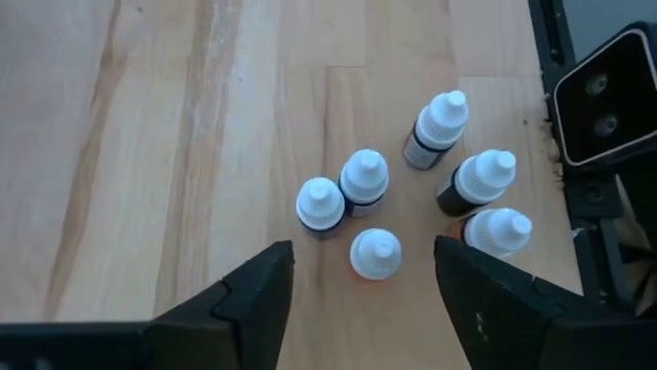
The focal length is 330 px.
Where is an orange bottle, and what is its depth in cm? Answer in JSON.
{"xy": [377, 253], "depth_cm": 10.3}
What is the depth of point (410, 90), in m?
0.168
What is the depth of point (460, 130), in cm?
12.3
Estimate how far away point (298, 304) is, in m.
0.141
